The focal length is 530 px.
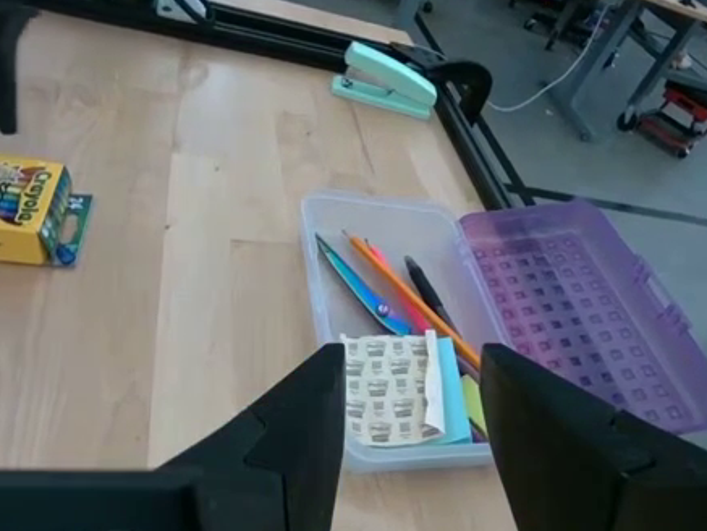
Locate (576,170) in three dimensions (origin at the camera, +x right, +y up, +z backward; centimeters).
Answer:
(108.2, 45.8, -252.2)

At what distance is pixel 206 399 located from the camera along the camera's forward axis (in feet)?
0.973

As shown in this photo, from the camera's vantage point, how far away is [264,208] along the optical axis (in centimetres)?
42.3

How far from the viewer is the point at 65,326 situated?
30.2cm

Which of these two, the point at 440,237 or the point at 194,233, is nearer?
the point at 194,233

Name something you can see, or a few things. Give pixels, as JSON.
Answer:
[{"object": "clear plastic case", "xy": [327, 327]}]

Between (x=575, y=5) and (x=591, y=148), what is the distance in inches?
53.22

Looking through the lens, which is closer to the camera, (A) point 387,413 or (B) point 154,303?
(A) point 387,413

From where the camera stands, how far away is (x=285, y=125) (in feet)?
1.697

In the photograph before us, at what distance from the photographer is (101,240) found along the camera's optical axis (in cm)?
35.1

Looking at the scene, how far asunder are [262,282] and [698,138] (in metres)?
3.549

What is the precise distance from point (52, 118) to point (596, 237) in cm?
46.2

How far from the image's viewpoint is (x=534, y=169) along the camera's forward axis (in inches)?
94.33

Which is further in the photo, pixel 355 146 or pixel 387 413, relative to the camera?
pixel 355 146

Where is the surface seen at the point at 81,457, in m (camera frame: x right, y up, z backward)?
(-0.134, -0.094, -0.256)

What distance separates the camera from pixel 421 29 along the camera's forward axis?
3178mm

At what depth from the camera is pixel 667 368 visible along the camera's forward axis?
376mm

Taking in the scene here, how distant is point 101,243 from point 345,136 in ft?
0.895
